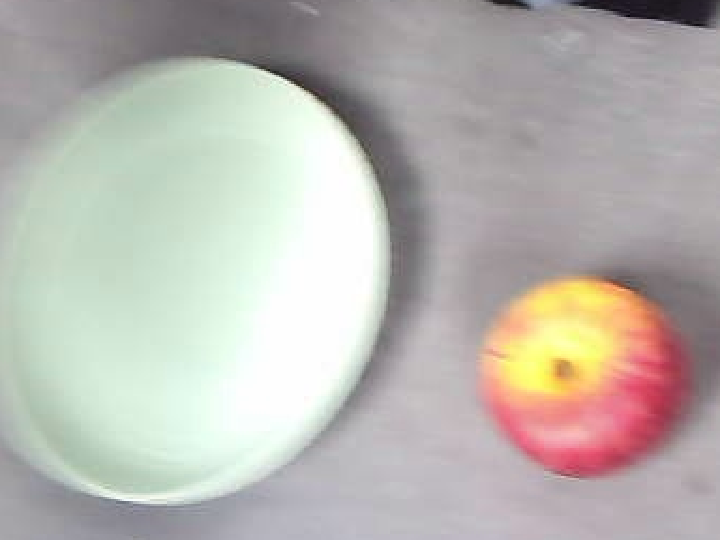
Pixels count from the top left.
To push the pale mint-green plate at (187, 268) off the nearer of the photo's left and right edges, which side of it do I poke, left or right?

Right

Sliding the camera sideways to centre the apple, which way should it move, left or right?

Right

Placing ten identical items end to end, which would make the longer row: ten of the apple or the pale mint-green plate at (187, 268)?

The pale mint-green plate

With a close-up lens at one fixed working distance, which of the pale mint-green plate at (187, 268) or the apple would take more scanning to image completely?

The pale mint-green plate

